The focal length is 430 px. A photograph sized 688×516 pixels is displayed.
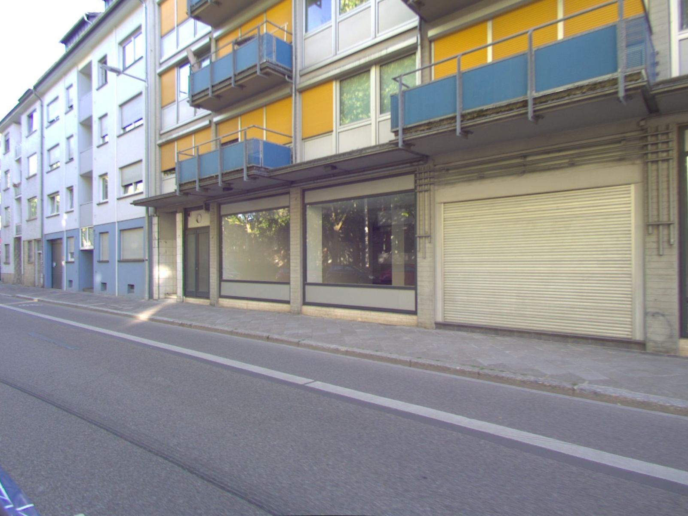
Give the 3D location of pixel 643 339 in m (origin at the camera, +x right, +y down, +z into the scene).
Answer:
(4.64, 1.22, 6.82)

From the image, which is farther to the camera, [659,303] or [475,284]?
[475,284]

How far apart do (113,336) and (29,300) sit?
1490 cm

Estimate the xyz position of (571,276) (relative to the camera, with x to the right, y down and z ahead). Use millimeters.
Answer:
(3888, 304, 7463)

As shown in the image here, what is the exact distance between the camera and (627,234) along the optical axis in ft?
22.8

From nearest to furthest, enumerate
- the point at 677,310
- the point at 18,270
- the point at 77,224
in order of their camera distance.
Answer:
the point at 677,310
the point at 77,224
the point at 18,270

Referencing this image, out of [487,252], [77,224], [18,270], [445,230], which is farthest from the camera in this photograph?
[18,270]

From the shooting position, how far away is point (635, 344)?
6.87 metres

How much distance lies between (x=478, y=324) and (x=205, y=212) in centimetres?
987

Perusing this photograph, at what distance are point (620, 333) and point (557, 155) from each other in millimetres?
3040

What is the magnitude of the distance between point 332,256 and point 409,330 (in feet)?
31.7

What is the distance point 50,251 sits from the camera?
2681cm

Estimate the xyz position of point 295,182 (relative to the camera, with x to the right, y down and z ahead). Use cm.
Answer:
(-134, -200, 1160)

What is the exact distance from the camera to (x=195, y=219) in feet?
50.1

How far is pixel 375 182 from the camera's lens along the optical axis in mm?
10125

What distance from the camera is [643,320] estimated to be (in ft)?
22.3

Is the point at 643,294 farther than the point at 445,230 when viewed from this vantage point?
No

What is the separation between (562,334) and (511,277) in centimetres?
128

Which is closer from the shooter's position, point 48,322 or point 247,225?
point 48,322

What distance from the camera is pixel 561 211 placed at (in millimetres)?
7541

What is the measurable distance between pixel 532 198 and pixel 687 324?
9.64 feet

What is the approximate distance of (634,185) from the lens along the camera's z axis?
6894mm

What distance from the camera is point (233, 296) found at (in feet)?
44.9
